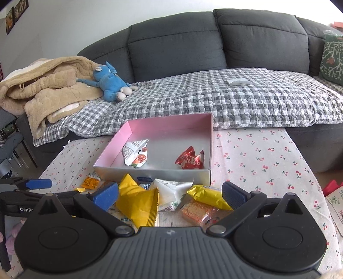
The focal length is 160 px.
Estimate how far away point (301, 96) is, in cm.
35.8
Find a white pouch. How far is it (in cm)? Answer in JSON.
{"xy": [171, 189], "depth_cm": 23.1}
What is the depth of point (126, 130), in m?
0.461
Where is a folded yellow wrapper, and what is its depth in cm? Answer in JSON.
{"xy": [139, 198], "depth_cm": 19.3}
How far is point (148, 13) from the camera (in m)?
0.860
